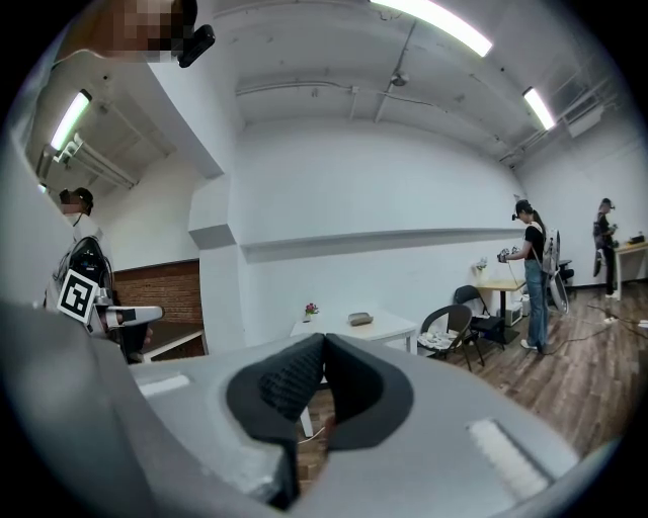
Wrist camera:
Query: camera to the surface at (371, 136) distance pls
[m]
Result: 1.56 m
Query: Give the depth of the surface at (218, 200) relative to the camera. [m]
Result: 1.11 m
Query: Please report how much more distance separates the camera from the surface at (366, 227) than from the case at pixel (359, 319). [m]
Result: 0.33 m
